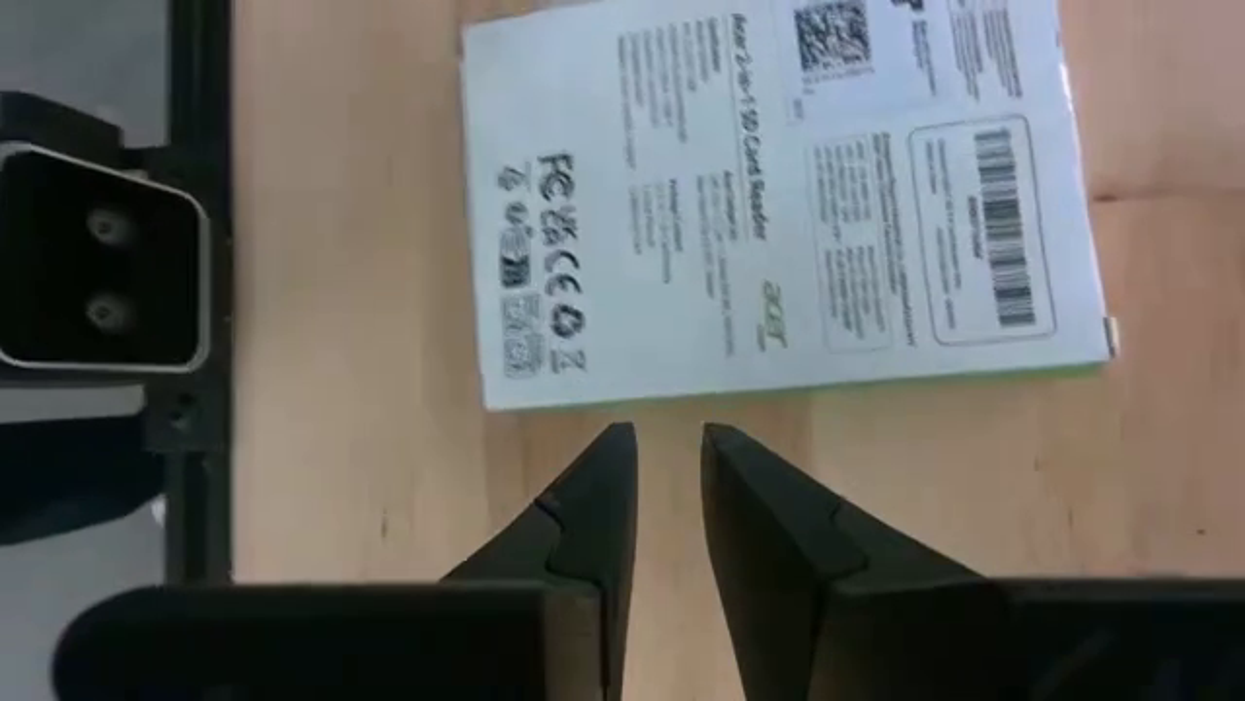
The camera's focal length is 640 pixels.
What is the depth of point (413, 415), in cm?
14.5
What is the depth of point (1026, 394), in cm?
12.1
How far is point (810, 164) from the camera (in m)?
0.116
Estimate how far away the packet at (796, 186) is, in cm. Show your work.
Real size ≈ 11.1 cm
Endpoints: (469, 212), (1080, 164)
Size in pixels = √((1080 - 469)² + (212 - 164)²) = 613 px
Distance = focal length · real size / size in pixels = 640 · 11.1 / 613 = 11.6 cm
